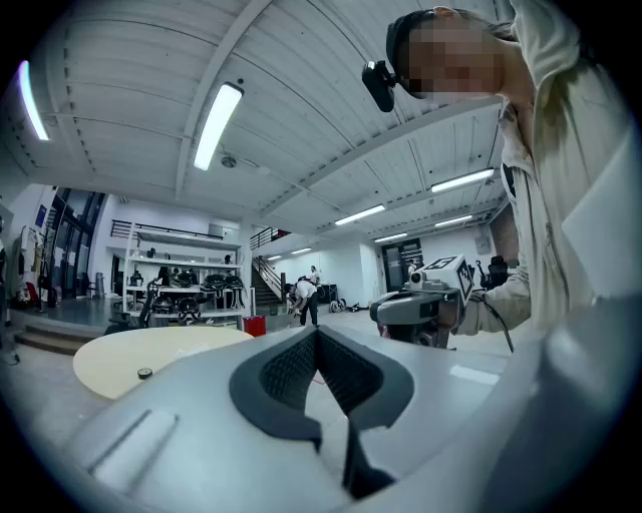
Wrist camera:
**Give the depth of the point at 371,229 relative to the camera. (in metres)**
5.293

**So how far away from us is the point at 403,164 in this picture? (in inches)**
84.8

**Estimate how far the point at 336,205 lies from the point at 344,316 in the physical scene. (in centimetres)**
317.2

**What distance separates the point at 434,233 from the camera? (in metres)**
4.686

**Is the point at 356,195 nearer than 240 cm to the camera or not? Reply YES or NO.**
NO

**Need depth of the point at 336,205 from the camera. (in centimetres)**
333.8

